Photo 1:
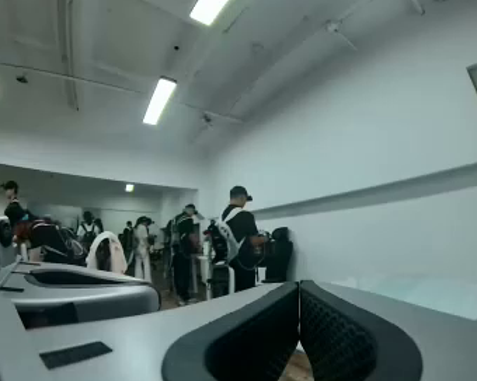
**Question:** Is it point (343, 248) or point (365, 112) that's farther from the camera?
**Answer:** Point (343, 248)

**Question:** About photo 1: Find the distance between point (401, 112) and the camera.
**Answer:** 1.35 m

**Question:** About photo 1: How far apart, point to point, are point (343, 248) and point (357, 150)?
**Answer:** 1.03 m

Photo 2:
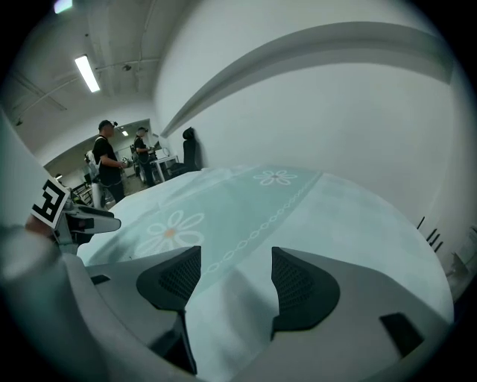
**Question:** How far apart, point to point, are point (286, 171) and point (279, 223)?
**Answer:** 0.30 m

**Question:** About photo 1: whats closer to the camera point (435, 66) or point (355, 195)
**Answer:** Point (435, 66)

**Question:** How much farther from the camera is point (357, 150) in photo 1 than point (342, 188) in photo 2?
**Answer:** 1.49 m

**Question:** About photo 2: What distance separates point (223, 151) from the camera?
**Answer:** 1.29 m

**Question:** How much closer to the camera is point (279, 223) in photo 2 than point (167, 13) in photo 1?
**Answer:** 1.78 m

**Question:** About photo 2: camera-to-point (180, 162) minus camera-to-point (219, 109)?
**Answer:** 1.69 m

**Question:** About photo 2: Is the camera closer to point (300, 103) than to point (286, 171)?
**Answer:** No

